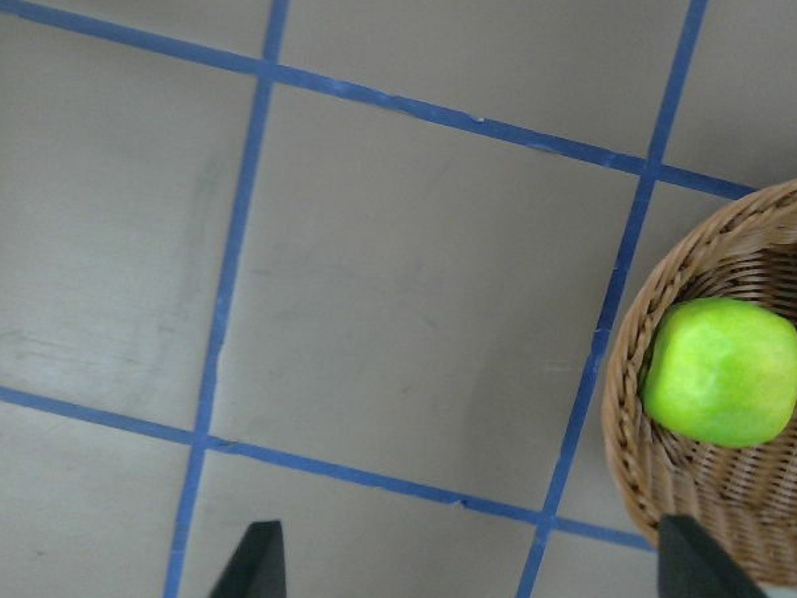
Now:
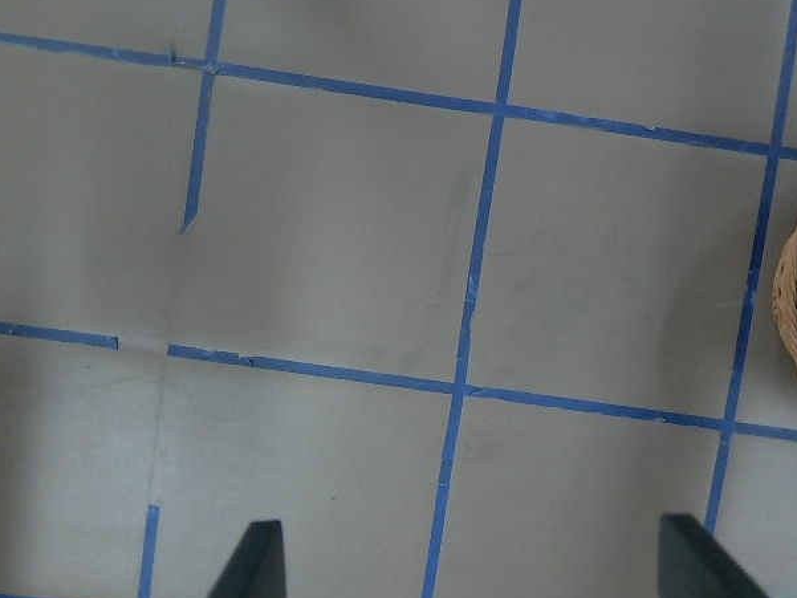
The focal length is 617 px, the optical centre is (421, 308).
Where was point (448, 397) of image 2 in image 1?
[186, 448]
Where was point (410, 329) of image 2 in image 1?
[137, 358]
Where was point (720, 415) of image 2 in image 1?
[538, 506]
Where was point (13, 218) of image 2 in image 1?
out of view
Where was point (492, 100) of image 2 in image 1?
[257, 55]
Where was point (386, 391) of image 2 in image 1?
[105, 433]
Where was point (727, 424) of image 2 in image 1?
[545, 519]
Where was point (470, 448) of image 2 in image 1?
[211, 514]
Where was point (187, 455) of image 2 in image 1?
out of view
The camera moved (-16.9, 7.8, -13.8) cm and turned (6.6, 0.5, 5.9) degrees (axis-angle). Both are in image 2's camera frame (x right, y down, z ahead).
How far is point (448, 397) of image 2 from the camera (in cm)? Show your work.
In image 1: (186, 448)
Lens distortion: small
With the camera's turn undone = (186, 448) rotated by (-6.6, -0.5, -5.9) degrees = (191, 551)
Disparity in x = 191 − 448 = -257 px
Pixels from centre = 191 − 421 = -230 px
Depth = (focal length × move right − pixels from centre × move ahead) ÷ disparity = (617 × (-16.9) − (-230) × (-13.8)) ÷ (-257) = (-10427.3 − 3174) ÷ (-257) = -13601.3 ÷ (-257) = 52.9 cm
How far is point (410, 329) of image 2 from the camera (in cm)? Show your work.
In image 1: (137, 358)
Lens distortion: small
With the camera's turn undone = (137, 358) rotated by (-6.6, -0.5, -5.9) degrees = (135, 461)
Disparity in x = 135 − 410 = -275 px
Pixels from centre = 135 − 421 = -286 px
Depth = (focal length × move right − pixels from centre × move ahead) ÷ disparity = (617 × (-16.9) − (-286) × (-13.8)) ÷ (-275) = (-10427.3 − 3946.8) ÷ (-275) = -14374.1 ÷ (-275) = 52.3 cm
